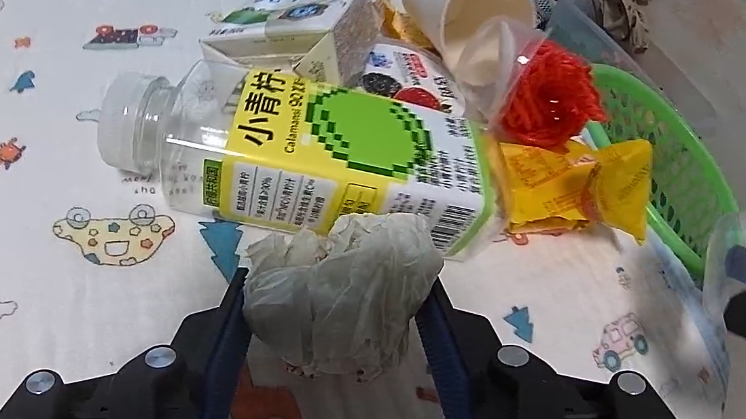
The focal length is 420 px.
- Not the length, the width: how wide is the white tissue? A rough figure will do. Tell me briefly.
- Around 2 inches across.
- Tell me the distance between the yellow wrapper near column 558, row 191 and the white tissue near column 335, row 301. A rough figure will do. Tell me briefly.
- Roughly 6 inches in a straight line.
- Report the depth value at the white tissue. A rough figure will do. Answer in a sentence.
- That's 4 inches.
